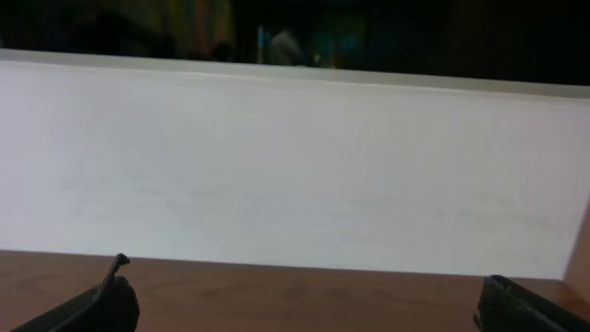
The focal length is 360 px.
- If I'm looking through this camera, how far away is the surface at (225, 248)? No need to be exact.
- About 69 cm
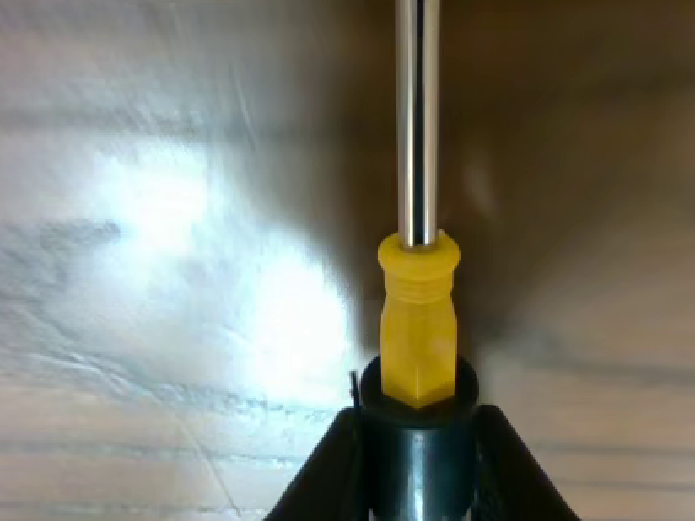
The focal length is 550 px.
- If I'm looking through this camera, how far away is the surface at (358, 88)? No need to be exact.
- About 8 cm
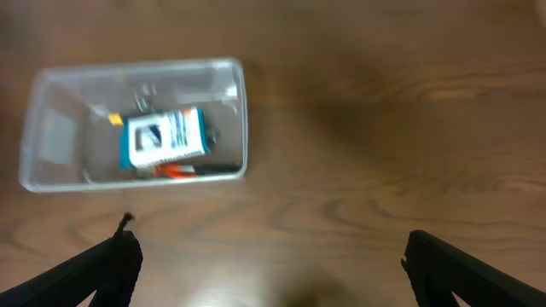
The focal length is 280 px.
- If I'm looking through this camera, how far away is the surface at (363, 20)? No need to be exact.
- About 56 cm
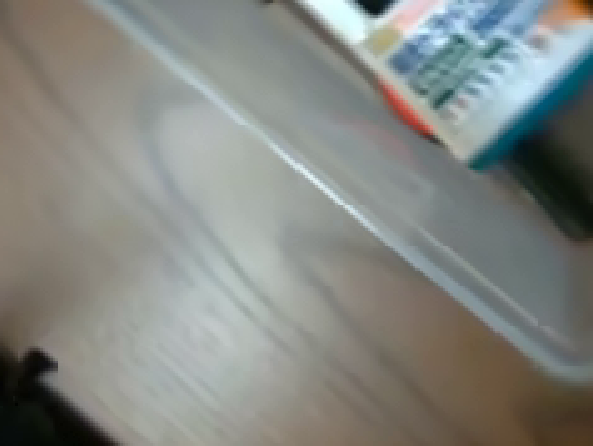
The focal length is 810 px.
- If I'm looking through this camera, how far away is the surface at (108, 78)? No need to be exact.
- About 39 cm
